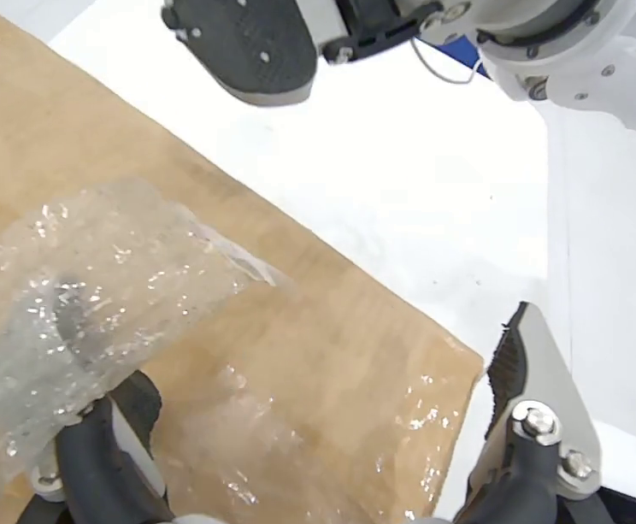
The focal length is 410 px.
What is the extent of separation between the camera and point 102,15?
1.478 ft

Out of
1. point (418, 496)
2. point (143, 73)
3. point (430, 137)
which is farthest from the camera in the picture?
point (430, 137)

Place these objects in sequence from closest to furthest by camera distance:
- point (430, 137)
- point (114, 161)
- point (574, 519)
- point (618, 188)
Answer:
point (574, 519)
point (114, 161)
point (430, 137)
point (618, 188)

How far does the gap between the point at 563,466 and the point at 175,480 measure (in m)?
0.113

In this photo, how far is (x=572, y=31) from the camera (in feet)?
0.577

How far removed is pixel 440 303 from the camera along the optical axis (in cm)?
41.4

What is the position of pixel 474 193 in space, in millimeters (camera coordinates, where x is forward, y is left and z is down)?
(505, -189, -83)

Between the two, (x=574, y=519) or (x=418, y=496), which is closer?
(x=574, y=519)

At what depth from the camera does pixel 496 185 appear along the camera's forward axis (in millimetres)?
527

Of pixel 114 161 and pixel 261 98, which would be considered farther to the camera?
pixel 114 161

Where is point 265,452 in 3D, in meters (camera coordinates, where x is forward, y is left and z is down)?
(0.143, 0.019, 0.069)

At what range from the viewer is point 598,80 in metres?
0.212

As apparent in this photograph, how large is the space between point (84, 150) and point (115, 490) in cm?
16.1

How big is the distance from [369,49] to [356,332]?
11.0 cm

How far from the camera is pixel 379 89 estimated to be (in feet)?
1.767

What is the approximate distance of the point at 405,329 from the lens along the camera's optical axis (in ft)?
0.627

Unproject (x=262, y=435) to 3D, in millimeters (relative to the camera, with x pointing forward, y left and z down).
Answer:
(146, 20, 64)

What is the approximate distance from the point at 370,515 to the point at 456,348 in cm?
8.6

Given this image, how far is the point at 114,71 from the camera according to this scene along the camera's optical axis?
0.419 metres

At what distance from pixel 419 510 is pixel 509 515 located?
0.343 ft

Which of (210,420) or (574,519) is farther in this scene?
(210,420)

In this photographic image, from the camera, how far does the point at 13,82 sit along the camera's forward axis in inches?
7.23

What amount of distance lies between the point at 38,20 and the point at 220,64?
155.4 centimetres
